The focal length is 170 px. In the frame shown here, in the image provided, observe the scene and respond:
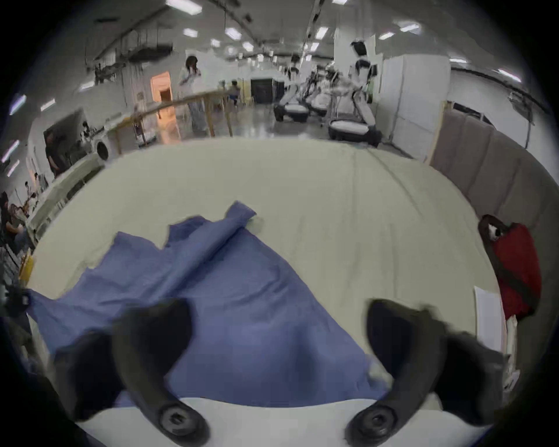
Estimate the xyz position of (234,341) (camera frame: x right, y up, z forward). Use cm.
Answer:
(-5.0, -12.9, 14.7)

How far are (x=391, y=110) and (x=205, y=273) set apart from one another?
11.399 feet

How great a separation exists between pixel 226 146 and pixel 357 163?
508 millimetres

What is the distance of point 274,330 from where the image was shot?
15.8 centimetres

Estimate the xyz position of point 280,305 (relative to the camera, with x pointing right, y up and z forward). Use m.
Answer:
(0.001, -0.096, 0.180)

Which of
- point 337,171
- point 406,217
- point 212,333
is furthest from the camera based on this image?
point 337,171

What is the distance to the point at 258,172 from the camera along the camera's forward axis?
0.424 meters

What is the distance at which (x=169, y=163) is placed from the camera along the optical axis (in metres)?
0.520

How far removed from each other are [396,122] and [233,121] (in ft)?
11.669

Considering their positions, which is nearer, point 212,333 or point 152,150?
point 212,333

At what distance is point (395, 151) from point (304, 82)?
2.113 m

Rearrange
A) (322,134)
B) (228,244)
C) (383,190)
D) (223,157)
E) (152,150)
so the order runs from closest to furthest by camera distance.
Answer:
(228,244), (383,190), (223,157), (152,150), (322,134)

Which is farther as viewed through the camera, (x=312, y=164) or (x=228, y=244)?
(x=312, y=164)

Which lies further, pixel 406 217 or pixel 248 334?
pixel 406 217

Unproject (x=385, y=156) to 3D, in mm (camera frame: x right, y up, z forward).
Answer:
(469, 299, 593)

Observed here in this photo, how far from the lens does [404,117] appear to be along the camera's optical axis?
5.832 ft

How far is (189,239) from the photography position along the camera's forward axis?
23.9cm

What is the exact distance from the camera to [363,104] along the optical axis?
5.053 ft

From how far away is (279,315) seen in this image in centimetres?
17.1

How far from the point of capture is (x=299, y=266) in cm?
22.5

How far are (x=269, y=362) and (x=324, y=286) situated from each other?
0.117 m

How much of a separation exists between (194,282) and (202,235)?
72mm

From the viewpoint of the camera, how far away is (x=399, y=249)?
0.791ft
